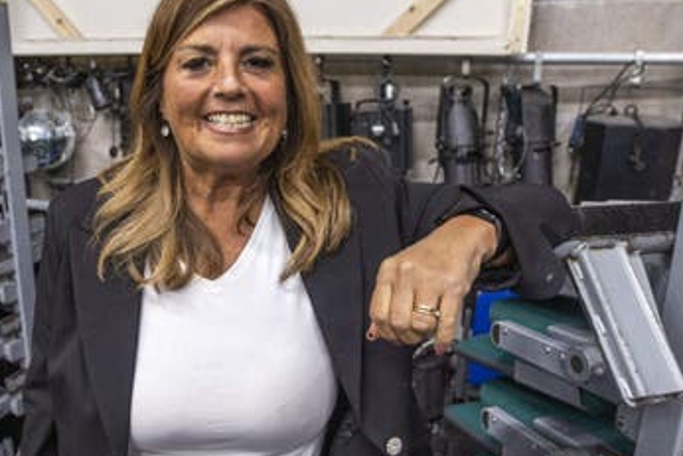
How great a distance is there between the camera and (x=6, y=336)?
1.92 metres

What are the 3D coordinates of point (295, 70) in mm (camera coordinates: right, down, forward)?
(-80, -260, 1010)

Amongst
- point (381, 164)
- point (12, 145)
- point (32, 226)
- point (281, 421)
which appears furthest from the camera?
point (32, 226)

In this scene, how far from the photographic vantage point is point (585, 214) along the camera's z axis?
3.00 ft

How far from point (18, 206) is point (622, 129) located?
2102 millimetres

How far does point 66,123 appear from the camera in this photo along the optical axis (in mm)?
3140

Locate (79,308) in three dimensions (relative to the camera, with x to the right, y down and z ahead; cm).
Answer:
(-40, 12, 89)

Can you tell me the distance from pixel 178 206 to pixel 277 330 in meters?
0.27

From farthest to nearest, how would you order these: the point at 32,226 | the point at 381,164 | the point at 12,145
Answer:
the point at 32,226 → the point at 12,145 → the point at 381,164

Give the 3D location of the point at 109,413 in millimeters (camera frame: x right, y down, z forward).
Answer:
(-339, 271, 857)

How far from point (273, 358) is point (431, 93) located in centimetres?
213

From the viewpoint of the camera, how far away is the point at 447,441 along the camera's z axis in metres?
2.59

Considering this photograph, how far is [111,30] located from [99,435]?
2469mm

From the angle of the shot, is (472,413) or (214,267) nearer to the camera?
(214,267)

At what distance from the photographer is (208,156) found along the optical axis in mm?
933

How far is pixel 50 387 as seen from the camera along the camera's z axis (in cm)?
96

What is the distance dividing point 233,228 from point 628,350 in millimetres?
583

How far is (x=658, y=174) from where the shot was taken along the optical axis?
2449 millimetres

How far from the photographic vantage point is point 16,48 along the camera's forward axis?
9.66 feet

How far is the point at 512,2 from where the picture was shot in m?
2.40

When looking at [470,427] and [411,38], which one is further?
[411,38]

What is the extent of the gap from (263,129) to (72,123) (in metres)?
2.65

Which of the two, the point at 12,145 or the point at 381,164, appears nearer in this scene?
the point at 381,164
